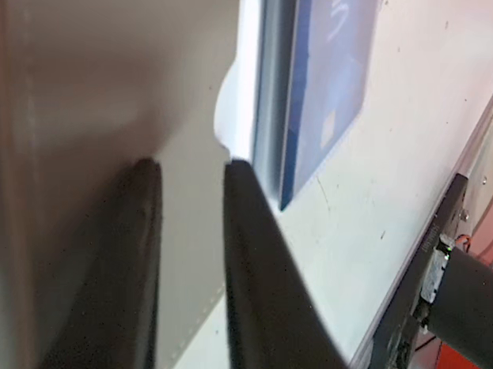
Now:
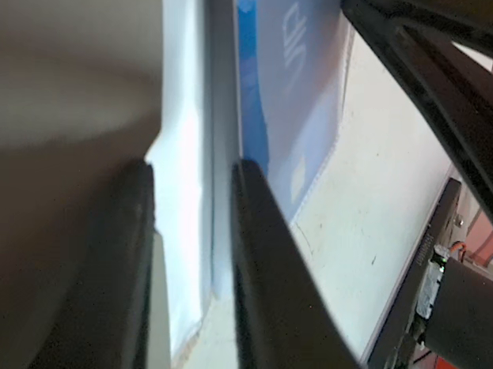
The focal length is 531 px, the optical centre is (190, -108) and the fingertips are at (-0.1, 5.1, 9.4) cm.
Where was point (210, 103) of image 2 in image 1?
[264, 44]
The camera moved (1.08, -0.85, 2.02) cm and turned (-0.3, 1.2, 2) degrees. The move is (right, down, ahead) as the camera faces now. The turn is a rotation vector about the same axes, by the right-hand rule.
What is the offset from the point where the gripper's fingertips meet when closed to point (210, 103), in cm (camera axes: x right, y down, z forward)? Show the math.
Match in image 1: (264, 44)
Lens distortion: small
Corrected for the turn = (264, 44) rotated by (0.3, -1.2, -2) degrees = (258, 38)
Disparity in y = 38 - 103 = -65 px
Pixels from centre = 38 - (-108) = 146 px
Depth = (focal length * move down - pixels from centre * move ahead) / disparity = (531 * (-0.85) - 146 * 2.02) / (-65) = (-451.35 - 294.92) / (-65) = -746.27 / (-65) = 11.5 cm
Right of the camera: about 0.4 cm
Down from the camera: about 4.3 cm
Offset = (right, down, depth) - fingertips = (0.4, 4.3, 11.5) - (-0.1, 5.1, 9.4) = (0.5, -0.8, 2.1) cm
Would the fingertips close on that exact spot? no
